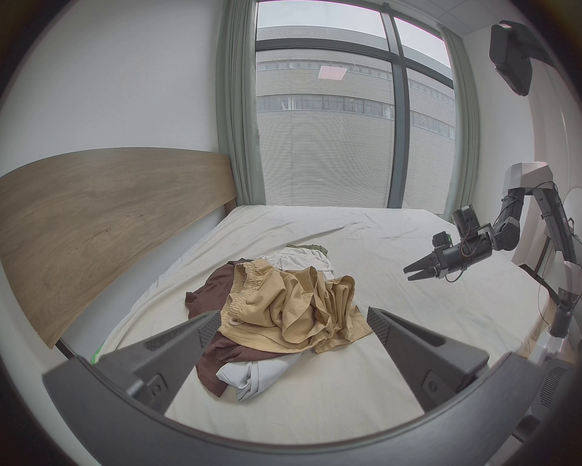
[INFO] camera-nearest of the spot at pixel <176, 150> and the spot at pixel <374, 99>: The spot at pixel <176, 150>.
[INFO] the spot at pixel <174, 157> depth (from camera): 23.4 in.
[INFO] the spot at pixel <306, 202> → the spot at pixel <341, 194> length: 14.4 in.
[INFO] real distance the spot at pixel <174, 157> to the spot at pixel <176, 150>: 1.9 in.
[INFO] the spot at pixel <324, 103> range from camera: 46.7 in.
